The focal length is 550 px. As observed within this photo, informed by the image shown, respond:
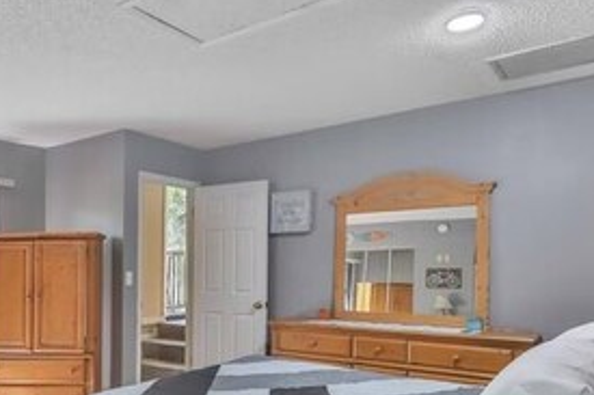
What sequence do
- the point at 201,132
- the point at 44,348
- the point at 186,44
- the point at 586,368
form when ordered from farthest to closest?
the point at 201,132
the point at 44,348
the point at 186,44
the point at 586,368

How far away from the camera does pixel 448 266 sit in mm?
4219

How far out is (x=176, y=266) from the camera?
6.46 meters

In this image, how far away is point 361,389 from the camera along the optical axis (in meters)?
2.42

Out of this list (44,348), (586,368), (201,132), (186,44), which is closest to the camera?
(586,368)

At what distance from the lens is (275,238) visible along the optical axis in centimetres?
482

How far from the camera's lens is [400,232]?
4365 millimetres

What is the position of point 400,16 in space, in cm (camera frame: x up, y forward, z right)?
(79, 276, 41)

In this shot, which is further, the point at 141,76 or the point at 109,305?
the point at 109,305

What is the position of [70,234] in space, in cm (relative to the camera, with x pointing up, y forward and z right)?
(-27, 395, -173)

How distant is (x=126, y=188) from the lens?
4338 mm

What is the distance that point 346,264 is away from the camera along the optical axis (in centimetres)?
449

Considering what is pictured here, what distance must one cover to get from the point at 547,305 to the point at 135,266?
9.41 feet

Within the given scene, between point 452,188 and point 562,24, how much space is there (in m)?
1.39

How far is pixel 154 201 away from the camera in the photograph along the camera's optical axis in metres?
5.80

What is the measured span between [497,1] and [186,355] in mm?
3628

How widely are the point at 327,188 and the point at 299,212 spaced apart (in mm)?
288

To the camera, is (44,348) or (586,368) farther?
(44,348)

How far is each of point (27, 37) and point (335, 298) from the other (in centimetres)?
297

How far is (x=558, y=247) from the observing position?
3.93 m

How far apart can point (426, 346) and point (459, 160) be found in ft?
4.26

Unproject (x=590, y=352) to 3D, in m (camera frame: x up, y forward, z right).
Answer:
(-0.43, 1.69, 0.74)

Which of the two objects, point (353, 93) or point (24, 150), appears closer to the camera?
point (353, 93)
